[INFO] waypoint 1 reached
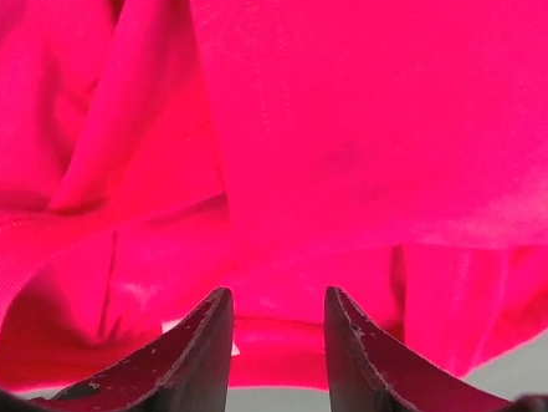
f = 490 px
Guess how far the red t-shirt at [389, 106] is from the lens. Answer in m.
Approx. 0.150 metres
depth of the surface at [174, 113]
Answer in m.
Approx. 0.148 metres
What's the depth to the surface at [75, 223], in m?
Approx. 0.140 metres
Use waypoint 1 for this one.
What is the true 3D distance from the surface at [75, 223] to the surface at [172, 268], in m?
Approx. 0.048 metres
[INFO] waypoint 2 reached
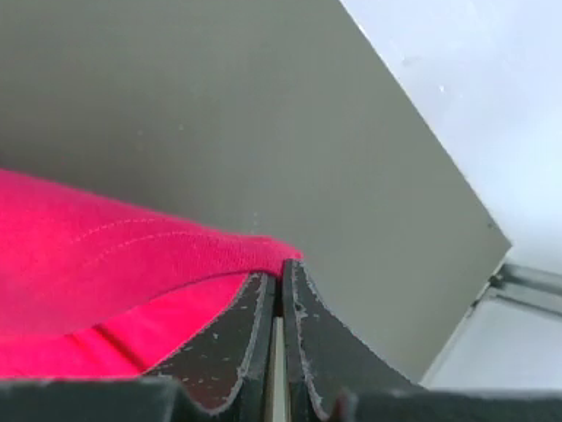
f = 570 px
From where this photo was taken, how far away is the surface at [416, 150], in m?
Approx. 0.444 metres
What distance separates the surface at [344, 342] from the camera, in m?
Approx. 0.091 metres
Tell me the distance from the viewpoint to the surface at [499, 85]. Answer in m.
Approx. 0.360 metres
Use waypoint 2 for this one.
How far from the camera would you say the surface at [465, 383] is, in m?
Approx. 0.523 metres
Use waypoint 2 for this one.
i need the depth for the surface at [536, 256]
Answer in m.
Approx. 0.500 metres
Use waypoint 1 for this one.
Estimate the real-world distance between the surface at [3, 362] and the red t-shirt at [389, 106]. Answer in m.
Approx. 0.146 metres
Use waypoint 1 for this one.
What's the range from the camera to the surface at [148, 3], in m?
Approx. 0.124 metres
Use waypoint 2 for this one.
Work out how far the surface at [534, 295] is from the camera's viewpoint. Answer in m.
Approx. 0.516 metres
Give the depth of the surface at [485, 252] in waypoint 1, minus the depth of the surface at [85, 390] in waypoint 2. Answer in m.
0.154 metres
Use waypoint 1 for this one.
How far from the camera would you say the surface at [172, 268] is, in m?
Approx. 0.180 metres
